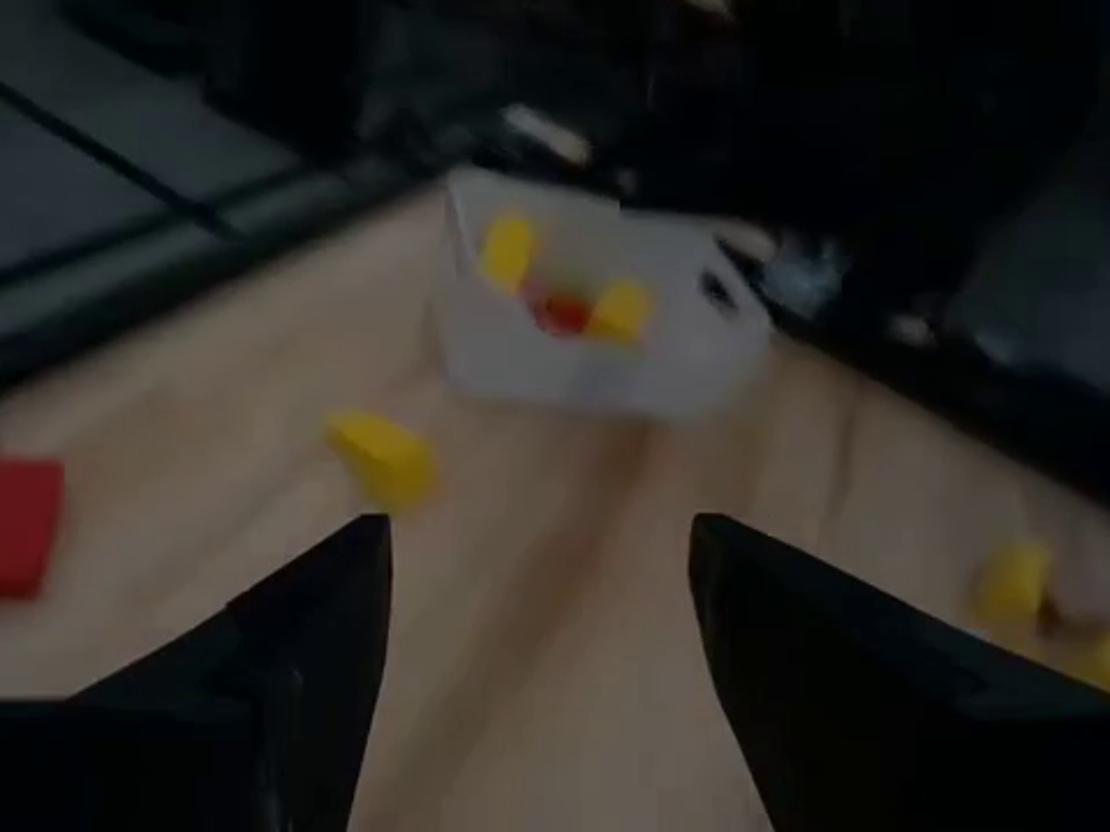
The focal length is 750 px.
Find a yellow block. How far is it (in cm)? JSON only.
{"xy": [387, 454], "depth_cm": 37.2}
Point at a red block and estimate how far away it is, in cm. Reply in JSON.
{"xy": [17, 488], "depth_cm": 30.4}
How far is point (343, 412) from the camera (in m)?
0.416
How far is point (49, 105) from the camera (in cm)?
225.1
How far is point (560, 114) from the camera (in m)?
3.216
